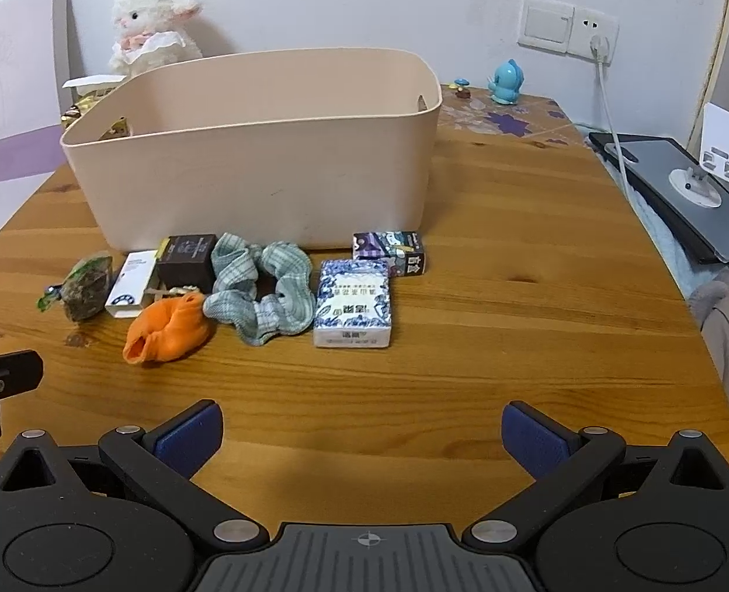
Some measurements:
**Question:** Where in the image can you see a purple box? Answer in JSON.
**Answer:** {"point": [389, 251]}

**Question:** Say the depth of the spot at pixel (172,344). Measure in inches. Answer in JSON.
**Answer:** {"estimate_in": 10.0}

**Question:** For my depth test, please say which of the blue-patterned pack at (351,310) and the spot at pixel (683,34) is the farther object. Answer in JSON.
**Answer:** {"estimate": "spot at pixel (683,34)"}

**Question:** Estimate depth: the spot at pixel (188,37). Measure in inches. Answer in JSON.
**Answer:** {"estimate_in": 21.7}

